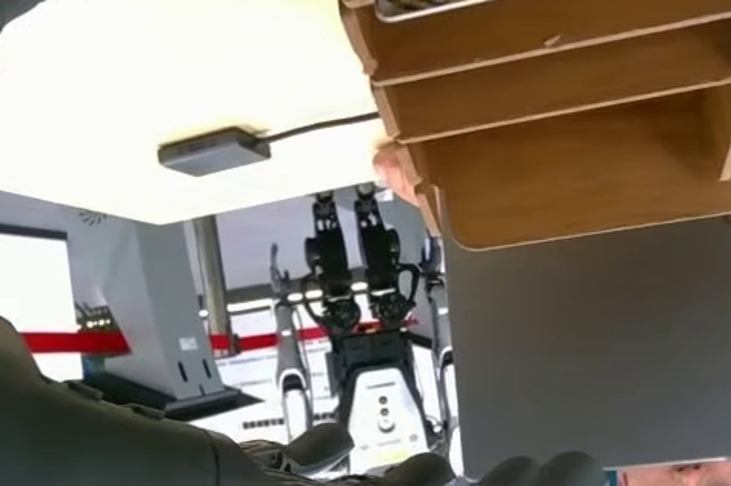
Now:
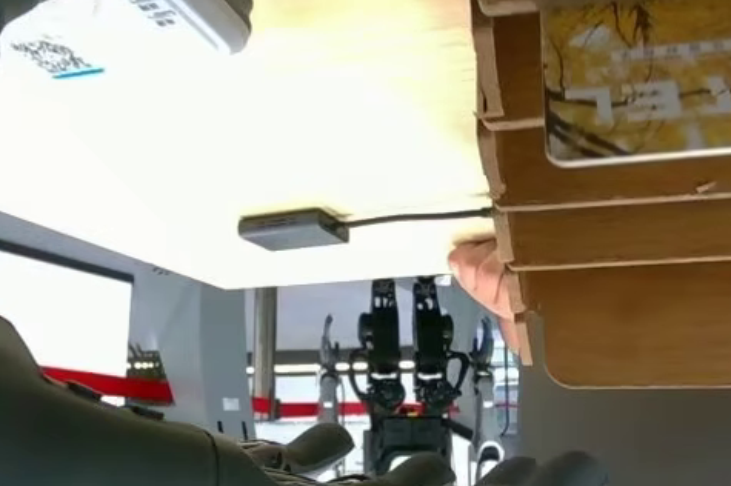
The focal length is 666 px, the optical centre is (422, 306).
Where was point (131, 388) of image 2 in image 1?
[86, 345]
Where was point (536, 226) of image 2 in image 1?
[414, 98]
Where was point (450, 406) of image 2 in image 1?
[407, 319]
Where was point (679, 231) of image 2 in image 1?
[542, 87]
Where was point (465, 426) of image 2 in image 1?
[424, 336]
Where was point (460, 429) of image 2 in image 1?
[420, 340]
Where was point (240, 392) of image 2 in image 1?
[196, 332]
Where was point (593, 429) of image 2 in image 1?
[515, 296]
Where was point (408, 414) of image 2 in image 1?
[367, 331]
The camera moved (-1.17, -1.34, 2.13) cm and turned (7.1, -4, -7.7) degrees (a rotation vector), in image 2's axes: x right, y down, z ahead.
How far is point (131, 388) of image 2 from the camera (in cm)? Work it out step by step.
Match in image 1: (86, 345)
Lens distortion: small
With the camera's turn undone = (86, 345) rotated by (-7.1, 4, 7.7) degrees = (132, 384)
Parallax in y = 384 - 388 = -4 px, too small to triangulate
Depth by eye: about 146.9 cm
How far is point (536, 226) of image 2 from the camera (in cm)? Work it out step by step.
Match in image 1: (414, 98)
Lens distortion: small
With the camera's turn undone = (414, 98) rotated by (-7.1, 4, 7.7) degrees = (482, 189)
Parallax in x = 482 - 536 = -54 px
Pixels from centre = 482 - 422 = 60 px
Depth = (focal length * move right - pixels from centre * move ahead) / parallax = (666 * (-1.17) - 60 * 2.13) / (-54) = (-779.22 - 127.8) / (-54) = -907.02 / (-54) = 16.8 cm
